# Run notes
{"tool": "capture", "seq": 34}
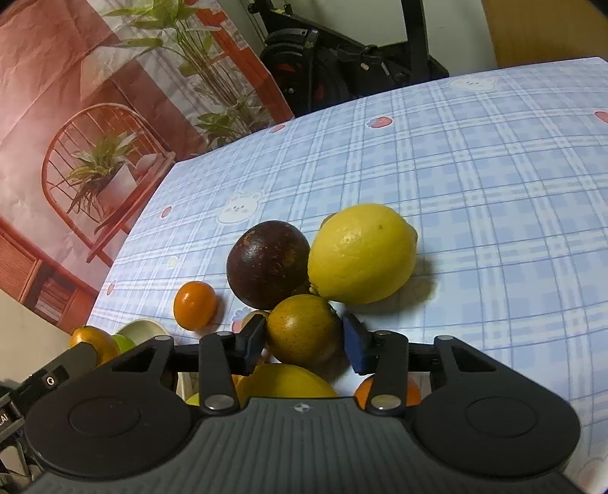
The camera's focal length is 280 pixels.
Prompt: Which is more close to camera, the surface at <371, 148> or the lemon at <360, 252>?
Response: lemon at <360, 252>

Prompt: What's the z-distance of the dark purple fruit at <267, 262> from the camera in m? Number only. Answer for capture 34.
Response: 0.170

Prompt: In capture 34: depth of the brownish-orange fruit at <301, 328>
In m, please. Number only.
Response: 0.127

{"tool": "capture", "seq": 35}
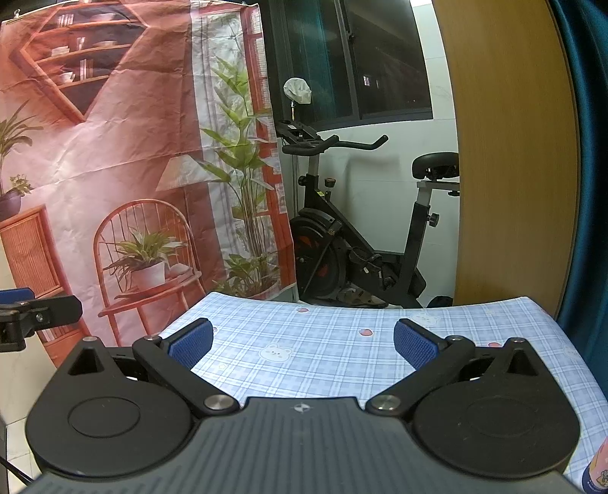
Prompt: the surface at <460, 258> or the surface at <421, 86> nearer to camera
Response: surface at <460, 258>

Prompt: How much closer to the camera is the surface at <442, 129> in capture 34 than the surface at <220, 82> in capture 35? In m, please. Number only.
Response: 0.774

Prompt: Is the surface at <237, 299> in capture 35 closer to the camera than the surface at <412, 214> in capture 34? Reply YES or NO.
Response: NO

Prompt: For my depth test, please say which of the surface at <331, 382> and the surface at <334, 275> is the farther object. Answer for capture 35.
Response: surface at <334, 275>

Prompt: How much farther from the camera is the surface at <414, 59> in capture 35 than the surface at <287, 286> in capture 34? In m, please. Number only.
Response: 0.939

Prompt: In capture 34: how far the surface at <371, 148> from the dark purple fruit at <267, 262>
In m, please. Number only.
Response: 0.172

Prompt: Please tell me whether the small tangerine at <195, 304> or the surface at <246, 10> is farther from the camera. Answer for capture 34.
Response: surface at <246, 10>

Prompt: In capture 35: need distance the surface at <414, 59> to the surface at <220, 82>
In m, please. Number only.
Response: 0.949

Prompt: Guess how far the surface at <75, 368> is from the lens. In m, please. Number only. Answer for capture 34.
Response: 0.118

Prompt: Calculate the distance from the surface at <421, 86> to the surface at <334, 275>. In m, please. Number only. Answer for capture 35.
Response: 1.065

